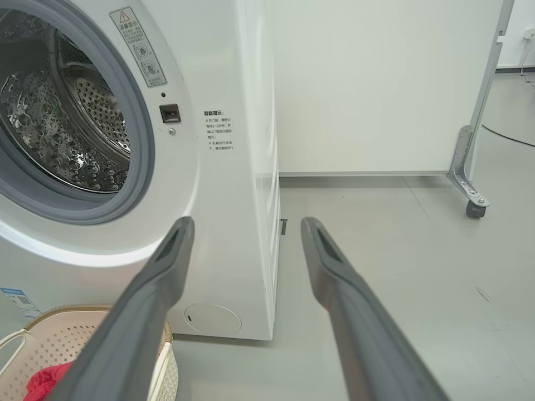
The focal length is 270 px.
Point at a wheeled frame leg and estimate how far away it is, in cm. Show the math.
Location: (478, 202)
Edges: (457, 139), (474, 217)
Apparent size = √((474 - 457)² + (217 - 139)²) = 80 px
True size ≈ 23.6 cm
Distance = focal length × true size / apparent size = 270 × 23.6 / 80 = 79.7 cm
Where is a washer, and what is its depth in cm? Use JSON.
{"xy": [92, 131], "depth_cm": 73.9}
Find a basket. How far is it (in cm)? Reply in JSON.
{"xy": [57, 333], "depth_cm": 48.4}
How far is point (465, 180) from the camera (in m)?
0.810
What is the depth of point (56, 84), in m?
0.663
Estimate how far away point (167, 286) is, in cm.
8.1
